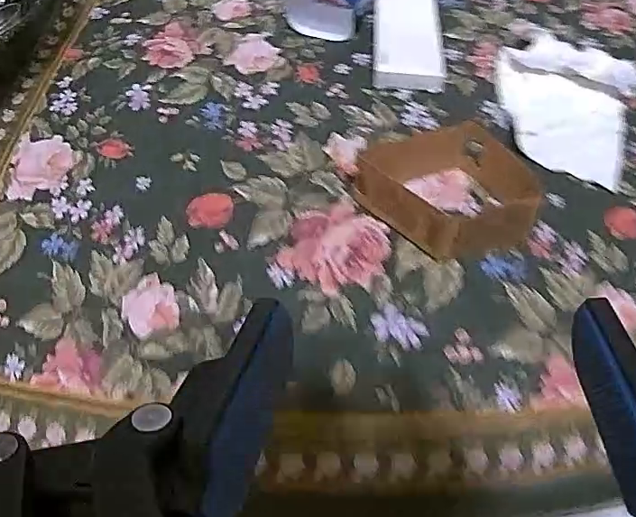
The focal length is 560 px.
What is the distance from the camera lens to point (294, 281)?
0.304 m

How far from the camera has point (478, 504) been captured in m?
0.242

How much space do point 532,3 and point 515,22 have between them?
46 mm

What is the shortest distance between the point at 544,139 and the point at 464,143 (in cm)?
7.3

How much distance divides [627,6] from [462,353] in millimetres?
436

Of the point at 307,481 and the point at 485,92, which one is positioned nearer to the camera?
the point at 307,481

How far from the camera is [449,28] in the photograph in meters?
0.429

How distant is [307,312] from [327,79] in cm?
18.3

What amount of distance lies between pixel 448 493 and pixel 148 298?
183 mm

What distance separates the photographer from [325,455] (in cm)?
25.5

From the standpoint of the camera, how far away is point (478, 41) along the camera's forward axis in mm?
422

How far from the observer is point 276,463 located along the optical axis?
253mm

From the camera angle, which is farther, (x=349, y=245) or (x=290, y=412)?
(x=349, y=245)

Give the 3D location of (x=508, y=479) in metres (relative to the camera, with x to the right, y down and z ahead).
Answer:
(0.087, 0.111, 0.246)

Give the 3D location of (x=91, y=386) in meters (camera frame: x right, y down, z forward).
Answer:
(-0.120, 0.069, 0.270)

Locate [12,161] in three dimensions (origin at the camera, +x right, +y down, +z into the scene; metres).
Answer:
(-0.217, -0.057, 0.343)

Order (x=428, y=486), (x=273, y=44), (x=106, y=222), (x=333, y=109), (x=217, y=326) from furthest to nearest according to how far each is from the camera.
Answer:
1. (x=273, y=44)
2. (x=333, y=109)
3. (x=106, y=222)
4. (x=217, y=326)
5. (x=428, y=486)

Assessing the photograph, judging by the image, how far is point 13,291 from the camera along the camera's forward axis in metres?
0.295

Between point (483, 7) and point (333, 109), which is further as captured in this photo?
point (483, 7)

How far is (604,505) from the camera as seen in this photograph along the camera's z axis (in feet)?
0.784

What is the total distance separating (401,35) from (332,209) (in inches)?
6.42

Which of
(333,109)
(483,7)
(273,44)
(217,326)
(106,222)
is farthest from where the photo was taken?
(483,7)

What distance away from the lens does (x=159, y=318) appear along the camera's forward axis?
0.291 metres
